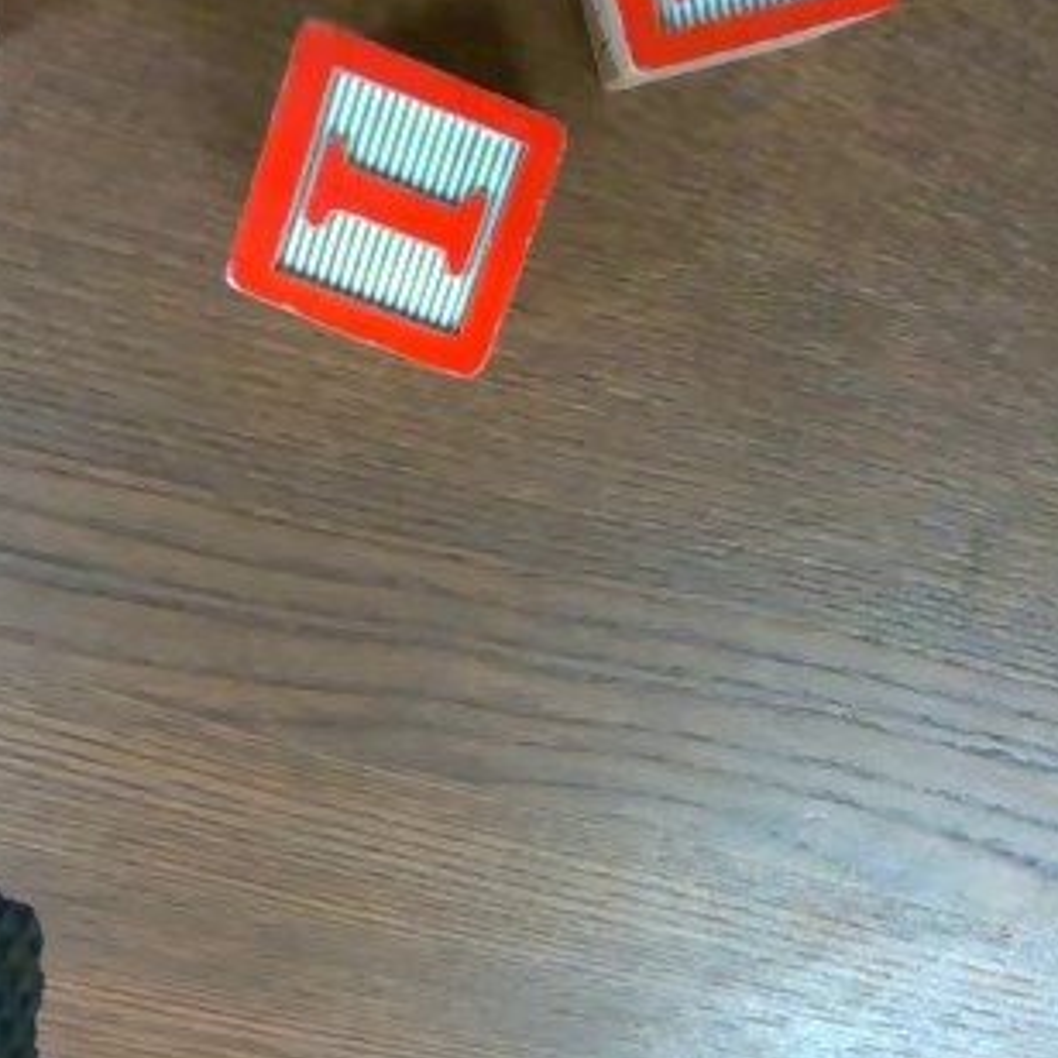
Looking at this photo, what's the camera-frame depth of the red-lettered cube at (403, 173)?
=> ~12.2 centimeters
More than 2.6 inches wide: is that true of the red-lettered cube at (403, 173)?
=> No
